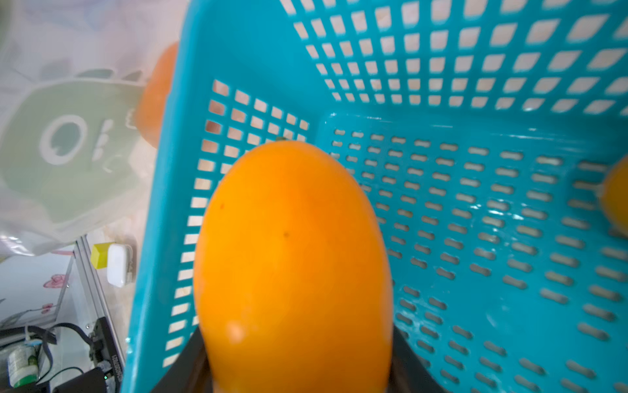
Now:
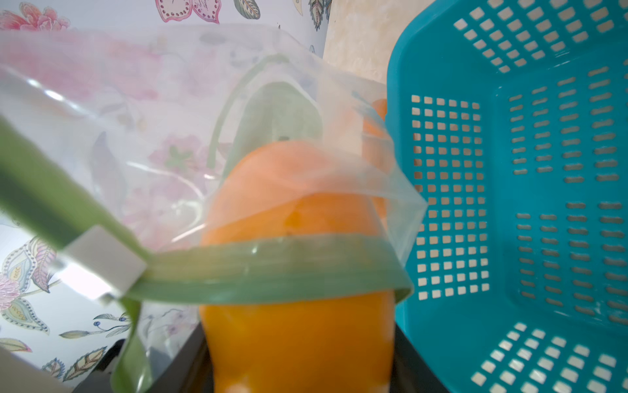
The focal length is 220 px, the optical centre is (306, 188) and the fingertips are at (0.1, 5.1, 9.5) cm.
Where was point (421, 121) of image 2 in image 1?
[223, 125]
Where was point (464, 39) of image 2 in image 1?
[294, 33]
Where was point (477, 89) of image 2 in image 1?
[307, 106]
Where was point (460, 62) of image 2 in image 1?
[285, 60]
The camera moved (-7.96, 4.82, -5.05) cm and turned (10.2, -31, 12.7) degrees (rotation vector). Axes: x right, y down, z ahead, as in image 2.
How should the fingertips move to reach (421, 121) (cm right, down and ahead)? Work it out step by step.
In image 1: (223, 125)
Lens distortion: small
With the camera's turn undone = (223, 125) rotated by (-10.2, 31, -12.7) degrees = (339, 174)
Disparity in x = 339 − 421 = -82 px
Pixels from centre = 339 − 306 = 33 px
Depth = (focal length × move right − pixels from centre × move ahead) ÷ disparity = (220 × (-7.96) − 33 × (-5.05)) ÷ (-82) = (-1751.2 − (-166.65)) ÷ (-82) = -1584.55 ÷ (-82) = 19.3 cm
Right of the camera ≈ 10.1 cm
Down from the camera ≈ -5.5 cm
Offset = (right, down, depth) − fingertips = (10.1, -5.5, 19.3) − (0.1, 5.1, 9.5) = (10.0, -10.6, 9.8) cm
Between the fingers? no
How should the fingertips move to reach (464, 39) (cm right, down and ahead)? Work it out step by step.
In image 1: (294, 33)
Lens distortion: small
With the camera's turn undone = (294, 33) rotated by (-10.2, 31, -12.7) degrees = (385, 69)
Disparity in x = 385 − 464 = -79 px
Pixels from centre = 385 − 306 = 79 px
Depth = (focal length × move right − pixels from centre × move ahead) ÷ disparity = (220 × (-7.96) − 79 × (-5.05)) ÷ (-79) = (-1751.2 − (-398.95)) ÷ (-79) = -1352.25 ÷ (-79) = 17.1 cm
Right of the camera ≈ 12.4 cm
Down from the camera ≈ -10.8 cm
Offset = (right, down, depth) − fingertips = (12.4, -10.8, 17.1) − (0.1, 5.1, 9.5) = (12.3, -15.9, 7.6) cm
Between the fingers? no
